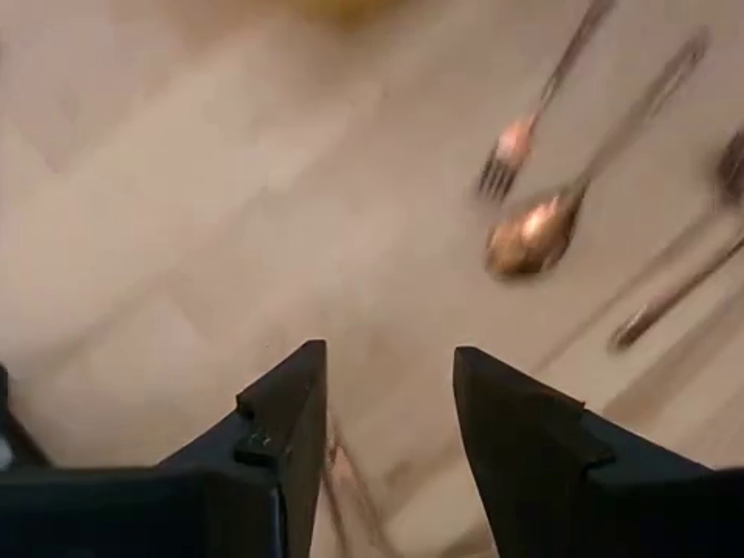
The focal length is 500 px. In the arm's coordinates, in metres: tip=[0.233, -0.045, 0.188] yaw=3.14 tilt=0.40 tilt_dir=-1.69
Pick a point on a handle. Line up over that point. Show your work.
Handle: at (681, 64)
Where the gripper would land: (350, 331)
Offset right in the image ≈ 0.210 m
Offset up in the image ≈ 0.166 m
Image right, in the arm's axes = (cos(yaw), sin(yaw)) = (cos(3.14), sin(3.14)) = (-1.000, 0.002)
Image up, in the arm's axes = (-sin(yaw), cos(yaw)) = (-0.002, -1.000)
Move = offset right × image right + offset up × image up = 0.210 × (-1.000, 0.002) + 0.166 × (-0.002, -1.000) = (-0.210, -0.166) m
New position = tip + move = (0.233, -0.045) + (-0.210, -0.166) = (0.023, -0.211) m
Length of the move = √((-0.210)² + (-0.166)²) = 0.268 m
Lined up to begin with (within 0.02 m)? 0.268 ≥ 0.02, so no
